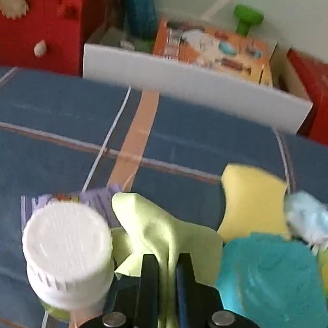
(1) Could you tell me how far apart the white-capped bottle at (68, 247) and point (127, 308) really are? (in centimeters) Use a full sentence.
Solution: Measured point to point, the white-capped bottle at (68, 247) and point (127, 308) are 7.7 centimeters apart.
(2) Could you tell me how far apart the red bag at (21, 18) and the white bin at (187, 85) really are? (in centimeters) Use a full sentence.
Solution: Measured point to point, the red bag at (21, 18) and the white bin at (187, 85) are 31.8 centimeters apart.
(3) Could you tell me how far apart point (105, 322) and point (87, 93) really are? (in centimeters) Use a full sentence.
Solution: Measured point to point, point (105, 322) and point (87, 93) are 37.6 centimeters apart.
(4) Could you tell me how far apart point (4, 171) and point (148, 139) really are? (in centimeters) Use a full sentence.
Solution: Measured point to point, point (4, 171) and point (148, 139) are 17.5 centimeters apart.
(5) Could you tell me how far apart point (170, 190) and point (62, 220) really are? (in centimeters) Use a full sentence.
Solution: Measured point to point, point (170, 190) and point (62, 220) are 17.1 centimeters apart.
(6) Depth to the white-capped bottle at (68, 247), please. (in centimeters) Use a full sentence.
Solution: The white-capped bottle at (68, 247) appears at a camera distance of 14.6 centimeters.
